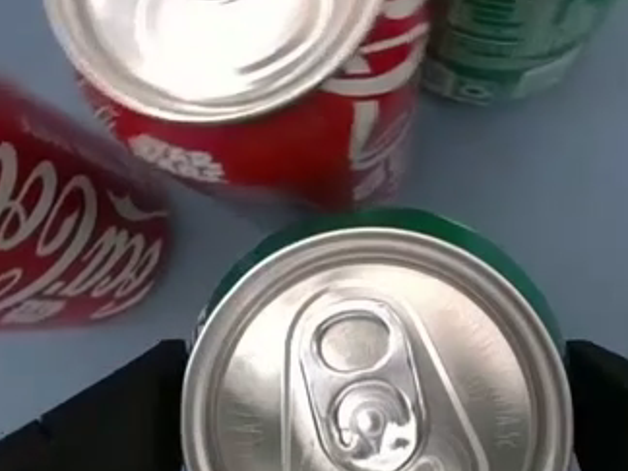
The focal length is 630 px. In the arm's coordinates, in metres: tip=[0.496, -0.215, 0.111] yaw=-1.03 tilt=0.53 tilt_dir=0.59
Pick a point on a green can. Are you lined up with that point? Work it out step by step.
Green can: pixel (371, 417)
Where the gripper would land: (377, 370)
Error right in the picture ≈ -0.002 m
Error up in the picture ≈ -0.007 m
Picture right, in the arm's axes = (cos(yaw), sin(yaw)) = (cos(-1.03), sin(-1.03)) = (0.515, -0.857)
Picture up, in the arm's axes = (-sin(yaw), cos(yaw)) = (0.857, 0.515)
Move = error right · picture right + error up · picture up = -0.002 · (0.515, -0.857) + (-0.007) · (0.857, 0.515) = (-0.007, -0.002) m
New position = tip + move = (0.496, -0.215) + (-0.007, -0.002) = (0.489, -0.217) m
Length of the move = √((-0.007)² + (-0.002)²) = 0.007 m
Lined up (within 0.02 m)? 0.007 < 0.02, so yes
